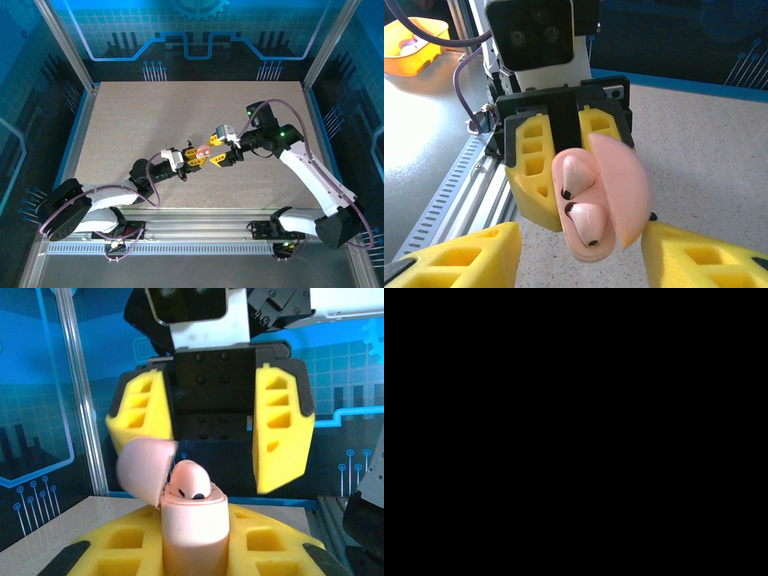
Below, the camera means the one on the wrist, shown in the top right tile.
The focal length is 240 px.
What left-right shift would put the TCP in line with the lid @ [621, 192]? Reply in plain English.

Should be 15 mm to the right.

How far is the open pink case @ [590, 251] from the end of the gripper fingers? Reply in plain English.

8 mm.

